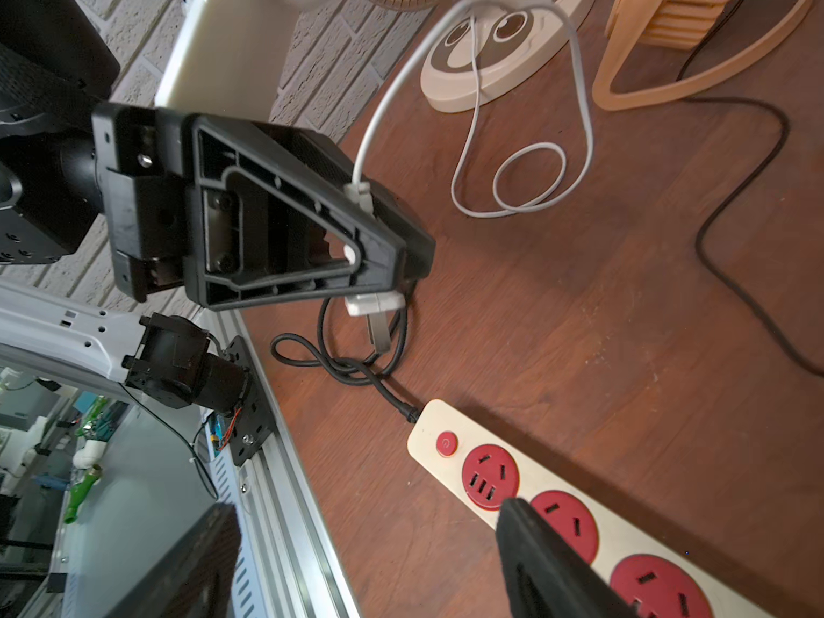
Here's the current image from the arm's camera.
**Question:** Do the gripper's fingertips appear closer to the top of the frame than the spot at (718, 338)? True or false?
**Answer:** False

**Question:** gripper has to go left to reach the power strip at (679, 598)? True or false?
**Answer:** False

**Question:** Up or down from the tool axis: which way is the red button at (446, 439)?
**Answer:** down

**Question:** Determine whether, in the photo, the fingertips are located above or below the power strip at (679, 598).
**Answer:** Above

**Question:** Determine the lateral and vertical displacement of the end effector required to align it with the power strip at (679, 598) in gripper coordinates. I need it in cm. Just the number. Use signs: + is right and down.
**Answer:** +13.0, +8.1

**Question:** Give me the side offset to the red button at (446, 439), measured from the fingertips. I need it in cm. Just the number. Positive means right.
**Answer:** +5.0

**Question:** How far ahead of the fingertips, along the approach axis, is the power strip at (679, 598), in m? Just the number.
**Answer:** 0.026

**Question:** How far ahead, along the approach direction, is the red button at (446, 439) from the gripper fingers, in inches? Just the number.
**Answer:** 5.0

